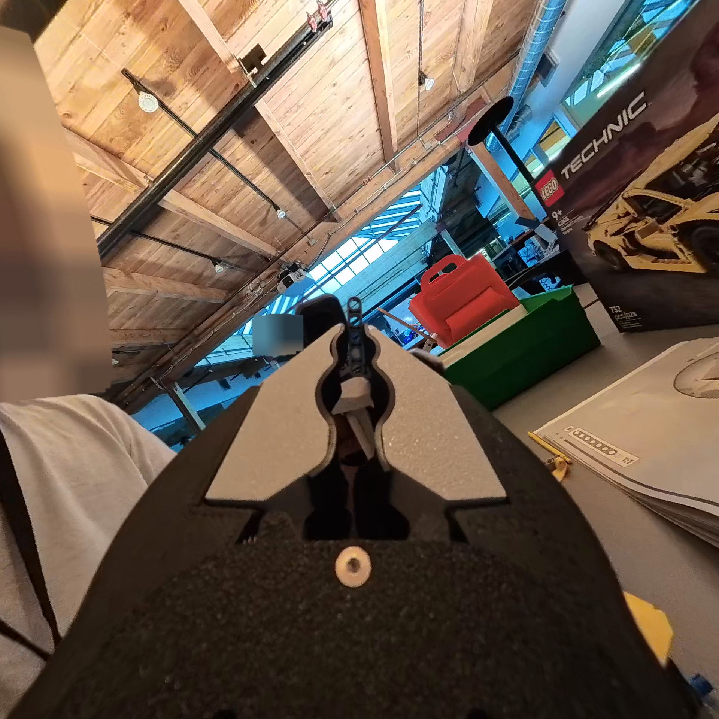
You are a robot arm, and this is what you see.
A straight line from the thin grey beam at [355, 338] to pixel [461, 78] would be 5.6 m long.
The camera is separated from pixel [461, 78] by 4.1 m.
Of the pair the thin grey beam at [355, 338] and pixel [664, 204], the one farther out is pixel [664, 204].
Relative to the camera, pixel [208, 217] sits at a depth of 3.5 m.
